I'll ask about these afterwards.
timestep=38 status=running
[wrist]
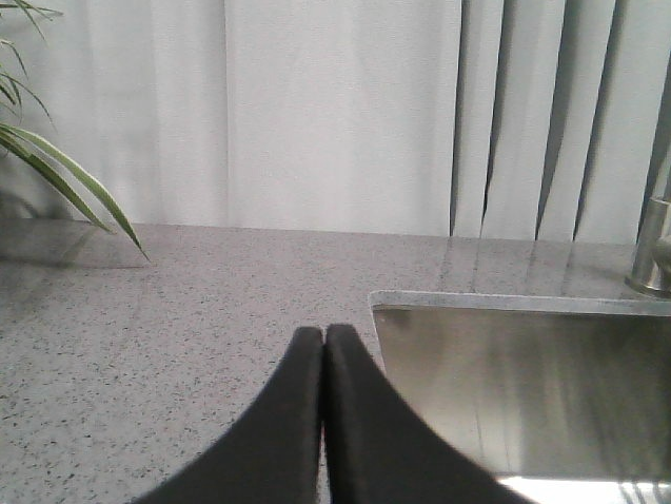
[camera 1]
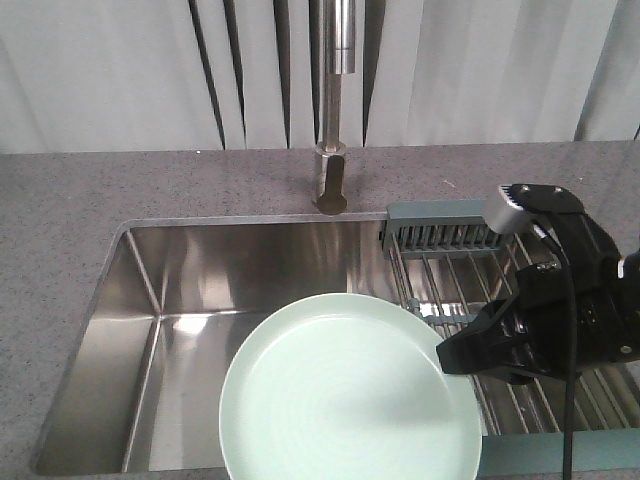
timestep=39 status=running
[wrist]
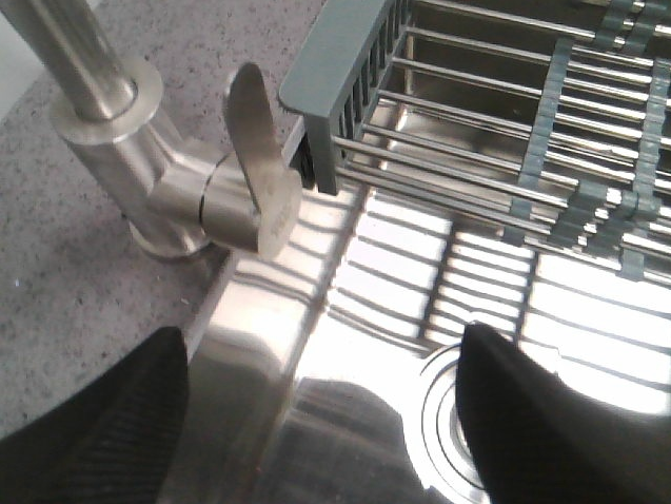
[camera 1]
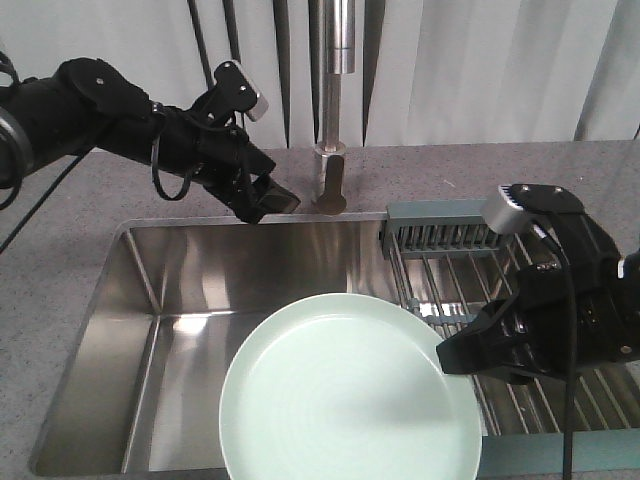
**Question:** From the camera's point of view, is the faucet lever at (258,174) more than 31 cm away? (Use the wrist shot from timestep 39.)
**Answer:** no

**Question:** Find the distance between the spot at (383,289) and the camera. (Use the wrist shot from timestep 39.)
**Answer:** approximately 44.5 cm

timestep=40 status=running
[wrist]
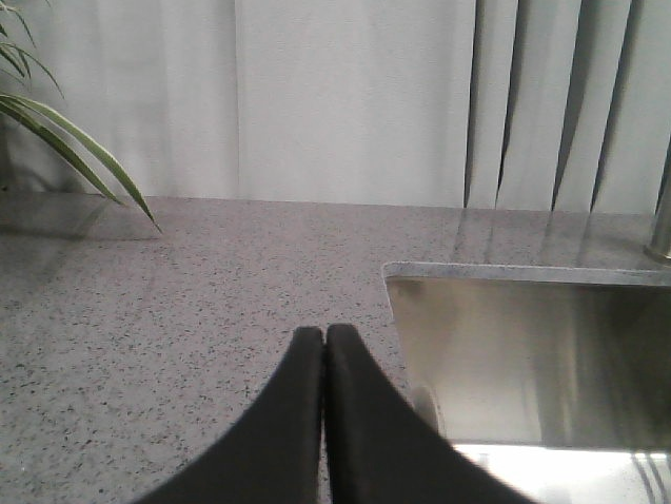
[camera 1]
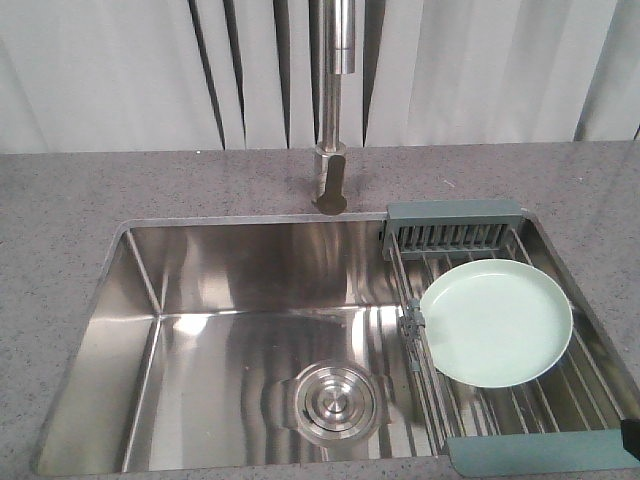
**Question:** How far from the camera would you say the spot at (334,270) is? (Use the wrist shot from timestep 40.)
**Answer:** approximately 45.6 cm

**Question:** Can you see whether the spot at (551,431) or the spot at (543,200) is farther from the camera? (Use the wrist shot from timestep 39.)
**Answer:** the spot at (543,200)

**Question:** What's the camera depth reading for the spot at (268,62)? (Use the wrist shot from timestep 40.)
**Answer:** approximately 57.1 cm

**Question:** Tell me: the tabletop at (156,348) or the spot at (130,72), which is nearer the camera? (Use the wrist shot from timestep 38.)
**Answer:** the tabletop at (156,348)

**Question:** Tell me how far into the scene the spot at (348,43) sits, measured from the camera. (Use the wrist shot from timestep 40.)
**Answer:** approximately 57.1 cm

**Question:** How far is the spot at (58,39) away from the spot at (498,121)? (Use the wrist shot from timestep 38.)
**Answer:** approximately 51.3 cm

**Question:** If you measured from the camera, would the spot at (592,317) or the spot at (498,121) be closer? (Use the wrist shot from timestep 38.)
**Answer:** the spot at (592,317)

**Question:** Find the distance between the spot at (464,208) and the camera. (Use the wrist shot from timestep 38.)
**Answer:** approximately 64.8 cm

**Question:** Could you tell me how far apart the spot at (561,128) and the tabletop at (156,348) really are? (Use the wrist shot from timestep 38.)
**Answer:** approximately 51.3 cm

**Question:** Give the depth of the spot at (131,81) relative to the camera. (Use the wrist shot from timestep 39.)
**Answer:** approximately 20.2 cm

